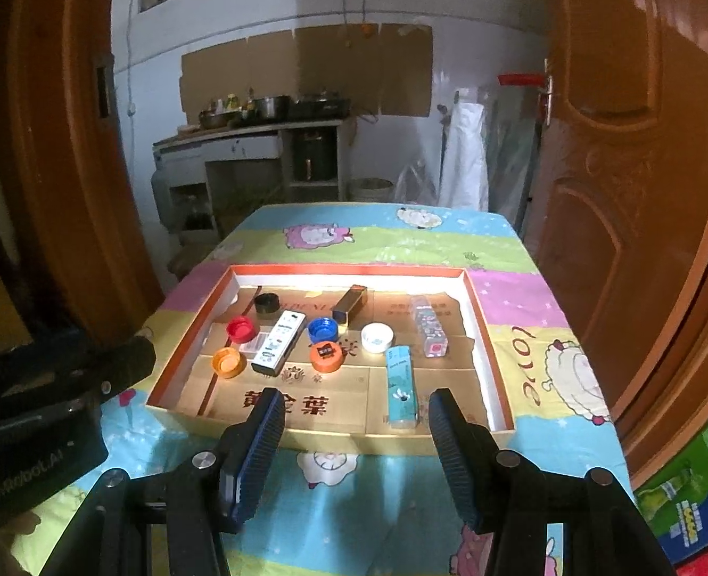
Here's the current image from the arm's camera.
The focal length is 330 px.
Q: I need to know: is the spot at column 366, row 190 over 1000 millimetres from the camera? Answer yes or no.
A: yes
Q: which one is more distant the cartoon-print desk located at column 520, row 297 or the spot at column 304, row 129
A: the spot at column 304, row 129
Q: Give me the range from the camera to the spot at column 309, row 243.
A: approx. 533 millimetres
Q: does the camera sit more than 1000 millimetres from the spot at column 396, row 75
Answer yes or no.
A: yes
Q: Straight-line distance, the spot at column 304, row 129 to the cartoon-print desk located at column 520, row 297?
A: approx. 1652 millimetres
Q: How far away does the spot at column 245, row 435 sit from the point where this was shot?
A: approx. 87 millimetres
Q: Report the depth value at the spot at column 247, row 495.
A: approx. 70 millimetres
